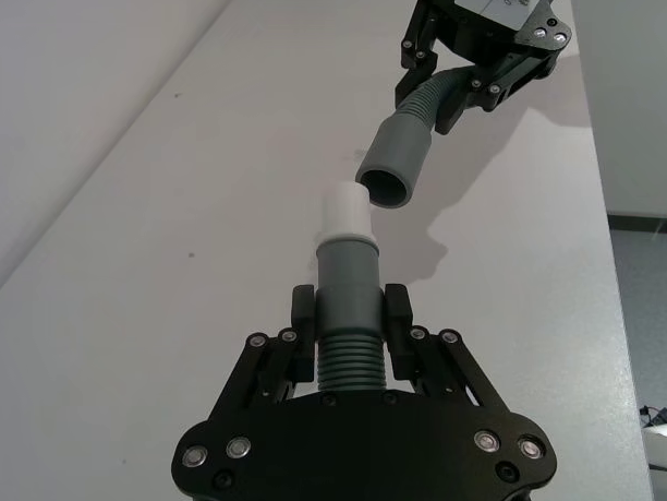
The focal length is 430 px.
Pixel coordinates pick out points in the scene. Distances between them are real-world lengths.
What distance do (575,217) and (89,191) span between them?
16.90 inches

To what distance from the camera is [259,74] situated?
1.845 feet

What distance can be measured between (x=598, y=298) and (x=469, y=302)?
9.3 cm

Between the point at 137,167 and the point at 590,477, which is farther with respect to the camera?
the point at 137,167

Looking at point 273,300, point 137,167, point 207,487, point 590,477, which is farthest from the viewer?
point 137,167

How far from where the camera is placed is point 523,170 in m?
0.405

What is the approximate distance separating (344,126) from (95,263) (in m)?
0.282

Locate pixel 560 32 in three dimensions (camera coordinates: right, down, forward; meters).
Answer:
(0.123, -0.118, 0.230)

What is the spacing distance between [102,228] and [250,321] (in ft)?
0.534

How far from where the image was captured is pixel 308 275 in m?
0.321

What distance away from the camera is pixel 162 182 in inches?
15.63

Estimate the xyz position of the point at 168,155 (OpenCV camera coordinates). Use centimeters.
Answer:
(-16.6, -9.5, 43.0)

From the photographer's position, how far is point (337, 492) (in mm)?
88

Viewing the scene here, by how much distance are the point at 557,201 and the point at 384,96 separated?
23.9 cm

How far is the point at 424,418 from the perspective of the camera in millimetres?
106

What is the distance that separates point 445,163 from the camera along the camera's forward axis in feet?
1.365

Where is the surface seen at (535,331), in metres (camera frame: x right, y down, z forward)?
(0.134, 0.053, 0.281)

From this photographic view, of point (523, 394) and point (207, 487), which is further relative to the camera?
point (523, 394)

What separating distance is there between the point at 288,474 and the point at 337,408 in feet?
0.067

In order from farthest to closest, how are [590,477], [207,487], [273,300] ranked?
1. [273,300]
2. [590,477]
3. [207,487]

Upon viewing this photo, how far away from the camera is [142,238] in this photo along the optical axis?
0.344 m

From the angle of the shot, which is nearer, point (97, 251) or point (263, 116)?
point (97, 251)

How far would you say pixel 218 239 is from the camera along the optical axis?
1.129 feet
